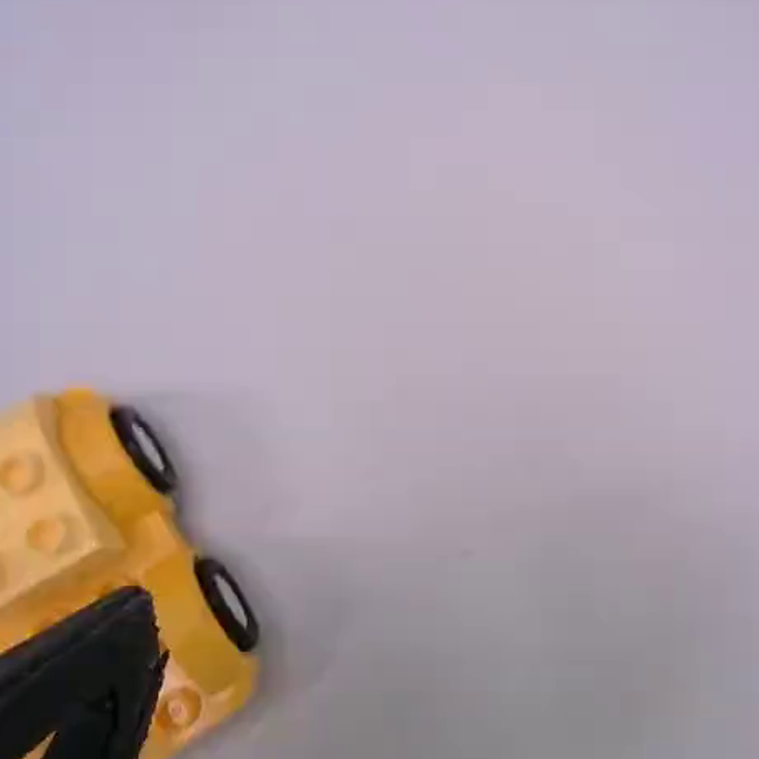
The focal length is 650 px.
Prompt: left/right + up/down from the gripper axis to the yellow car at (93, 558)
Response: 0.09 m to the left, 0.03 m down

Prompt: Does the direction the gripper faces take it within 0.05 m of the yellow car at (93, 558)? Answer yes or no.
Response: no

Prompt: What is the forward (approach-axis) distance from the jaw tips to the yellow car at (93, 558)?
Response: 0.05 m

